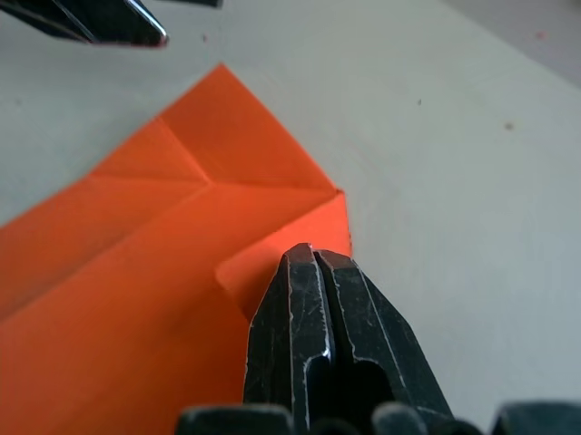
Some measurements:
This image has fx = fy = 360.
The real-world distance between the spot at pixel column 287, row 163 and the spot at pixel column 73, row 136 is approximately 4 inches.
From the viewpoint of this photo, the spot at pixel column 73, row 155 is 6 inches away.
Between the spot at pixel column 66, row 158 and the spot at pixel column 343, row 223, the one closer to the camera is the spot at pixel column 343, row 223.
